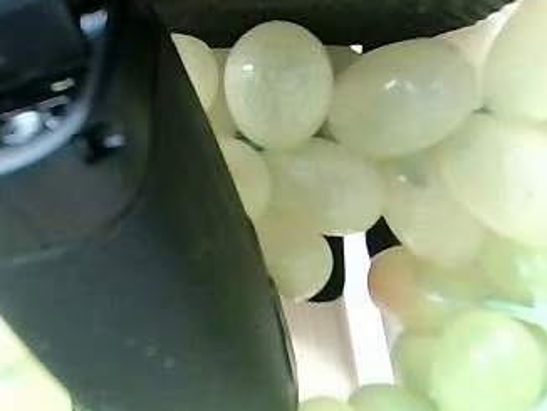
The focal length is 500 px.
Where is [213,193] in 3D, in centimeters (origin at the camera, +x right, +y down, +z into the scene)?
(-0.8, -0.2, 6.6)

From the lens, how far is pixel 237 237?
0.072 m

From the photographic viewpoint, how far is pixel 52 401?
0.100 m

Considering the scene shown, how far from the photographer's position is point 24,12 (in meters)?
0.051

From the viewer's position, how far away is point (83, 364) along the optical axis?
0.221 feet

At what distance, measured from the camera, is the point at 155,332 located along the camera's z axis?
0.216 feet

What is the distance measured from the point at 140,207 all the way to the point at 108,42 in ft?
0.060

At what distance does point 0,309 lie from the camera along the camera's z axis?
0.060 metres

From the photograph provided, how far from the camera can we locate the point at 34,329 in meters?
0.062

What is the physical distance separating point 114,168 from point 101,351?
2.8 centimetres

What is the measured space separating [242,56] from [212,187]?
27mm

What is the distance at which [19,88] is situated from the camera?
0.056 metres

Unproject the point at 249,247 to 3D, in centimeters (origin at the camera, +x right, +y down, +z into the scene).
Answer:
(-0.4, 0.6, 7.7)

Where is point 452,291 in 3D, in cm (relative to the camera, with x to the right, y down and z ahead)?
(3.6, 1.7, 10.5)

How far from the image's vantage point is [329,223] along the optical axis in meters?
0.095

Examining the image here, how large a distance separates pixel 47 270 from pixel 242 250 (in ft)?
0.090
